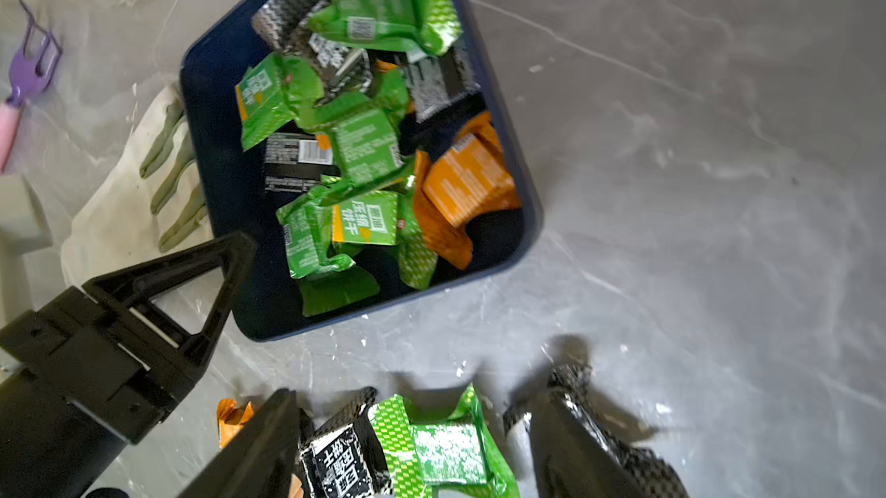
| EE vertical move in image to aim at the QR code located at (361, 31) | up |
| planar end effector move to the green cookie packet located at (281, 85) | 83 mm left, then 52 mm up |
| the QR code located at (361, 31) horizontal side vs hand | left |
